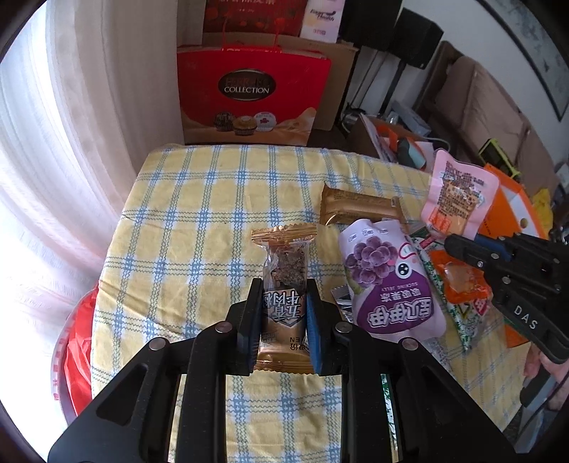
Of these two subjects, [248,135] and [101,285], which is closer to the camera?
[101,285]

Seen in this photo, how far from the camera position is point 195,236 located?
0.16 m

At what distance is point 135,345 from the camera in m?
0.11

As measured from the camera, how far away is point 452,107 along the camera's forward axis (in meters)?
0.61

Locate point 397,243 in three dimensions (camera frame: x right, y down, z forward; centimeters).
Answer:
(8.2, 0.9, 14.1)

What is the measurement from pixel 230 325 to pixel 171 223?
0.12m

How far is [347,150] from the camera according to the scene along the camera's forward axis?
1.832 feet

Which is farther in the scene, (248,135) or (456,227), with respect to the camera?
(248,135)

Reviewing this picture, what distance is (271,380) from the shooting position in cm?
11.1

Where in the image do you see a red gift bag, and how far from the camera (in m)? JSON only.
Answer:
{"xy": [252, 92], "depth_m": 0.380}

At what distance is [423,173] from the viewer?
25.4 centimetres

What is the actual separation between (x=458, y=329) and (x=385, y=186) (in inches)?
6.66

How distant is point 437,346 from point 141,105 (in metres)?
0.39

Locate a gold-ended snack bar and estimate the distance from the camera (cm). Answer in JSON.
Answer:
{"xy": [285, 270], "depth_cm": 10.9}

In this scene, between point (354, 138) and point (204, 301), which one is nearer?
point (204, 301)

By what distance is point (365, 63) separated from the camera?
65.7 cm

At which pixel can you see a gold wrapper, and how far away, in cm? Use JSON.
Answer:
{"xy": [359, 210], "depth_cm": 17.1}

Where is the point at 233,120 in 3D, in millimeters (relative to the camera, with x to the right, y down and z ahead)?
(-110, -242, 435)

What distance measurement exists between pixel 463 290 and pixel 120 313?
27.9 centimetres

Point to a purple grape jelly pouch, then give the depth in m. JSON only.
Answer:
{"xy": [387, 281], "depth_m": 0.132}

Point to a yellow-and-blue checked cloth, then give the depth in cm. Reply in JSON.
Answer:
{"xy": [198, 213], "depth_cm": 17.0}

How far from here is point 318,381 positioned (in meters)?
0.11
